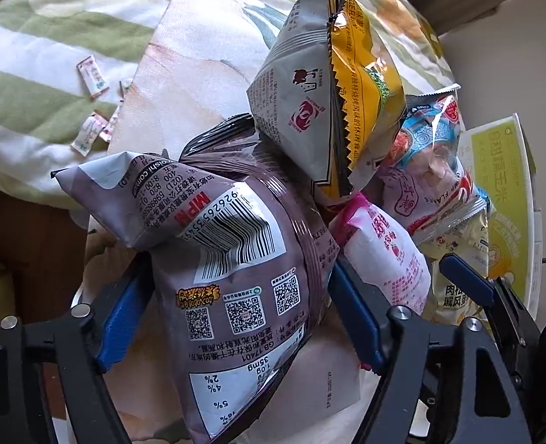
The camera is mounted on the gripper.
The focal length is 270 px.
pink-and-white bag pixel ... 385,252
distance camera to the spot at pixel 339,12 ... 0.072 meters
which farther the spot at pixel 112,380 or the purple-brown bag at 243,270 ... The spot at pixel 112,380
depth reading for the yellow bag at 367,91 ... 0.080 meters
